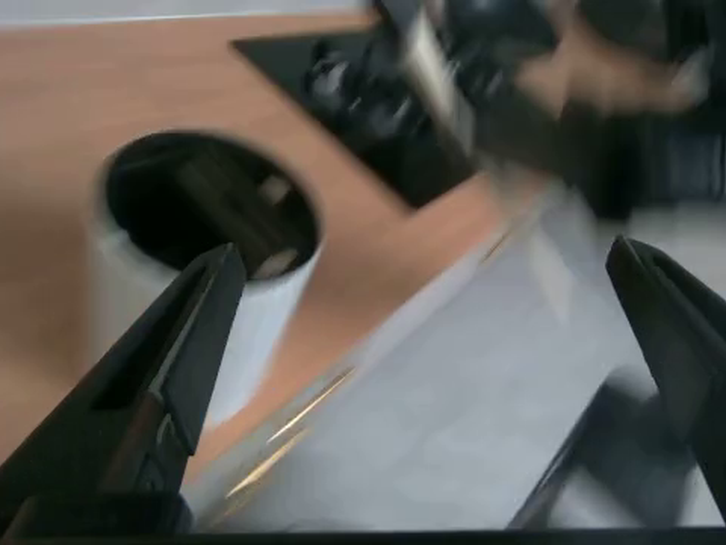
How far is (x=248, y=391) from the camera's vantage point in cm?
41.2

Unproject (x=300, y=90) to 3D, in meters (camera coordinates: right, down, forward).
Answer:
(-0.103, -0.303, 0.819)

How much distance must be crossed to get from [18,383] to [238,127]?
0.435m

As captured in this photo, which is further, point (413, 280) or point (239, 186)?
point (413, 280)

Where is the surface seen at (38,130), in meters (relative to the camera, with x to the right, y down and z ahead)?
(-0.346, -0.151, 0.536)

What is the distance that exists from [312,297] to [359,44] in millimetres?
695

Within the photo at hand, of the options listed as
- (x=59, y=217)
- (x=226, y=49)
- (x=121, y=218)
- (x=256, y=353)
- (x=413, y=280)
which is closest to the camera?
(x=121, y=218)

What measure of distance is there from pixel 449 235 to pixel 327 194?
20.9 centimetres

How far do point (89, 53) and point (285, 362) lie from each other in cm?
49.9

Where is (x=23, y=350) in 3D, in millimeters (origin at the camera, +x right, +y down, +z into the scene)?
(-267, 62, 394)

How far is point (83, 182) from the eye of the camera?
520 millimetres

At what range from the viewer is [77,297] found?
439mm

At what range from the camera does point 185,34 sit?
0.787 meters

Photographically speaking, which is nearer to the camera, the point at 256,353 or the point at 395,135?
the point at 256,353

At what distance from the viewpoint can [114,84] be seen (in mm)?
641

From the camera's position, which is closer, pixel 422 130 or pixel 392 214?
pixel 392 214

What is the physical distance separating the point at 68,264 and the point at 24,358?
98 mm

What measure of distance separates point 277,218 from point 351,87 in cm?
64.0

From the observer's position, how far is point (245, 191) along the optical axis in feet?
1.104

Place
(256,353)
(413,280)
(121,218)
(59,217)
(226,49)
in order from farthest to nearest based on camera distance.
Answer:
(226,49) → (413,280) → (59,217) → (256,353) → (121,218)

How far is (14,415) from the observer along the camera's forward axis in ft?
1.193

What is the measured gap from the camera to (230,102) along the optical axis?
2.384 feet

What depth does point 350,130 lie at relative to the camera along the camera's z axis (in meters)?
0.814
